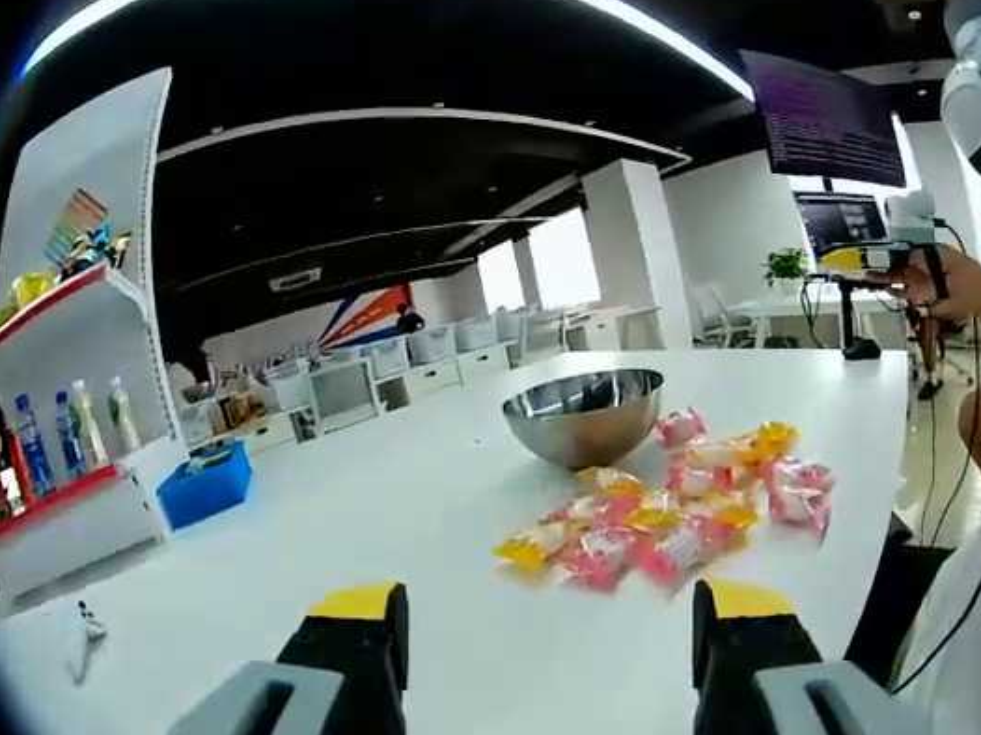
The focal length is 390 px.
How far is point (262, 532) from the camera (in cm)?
43.2
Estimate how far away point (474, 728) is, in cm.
15.4
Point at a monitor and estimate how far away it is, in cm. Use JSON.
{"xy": [829, 129], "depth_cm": 65.1}
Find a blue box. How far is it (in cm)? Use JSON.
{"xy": [228, 484], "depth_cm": 54.9}
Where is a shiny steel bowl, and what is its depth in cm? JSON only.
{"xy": [577, 420], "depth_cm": 38.5}
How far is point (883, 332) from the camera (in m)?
1.570
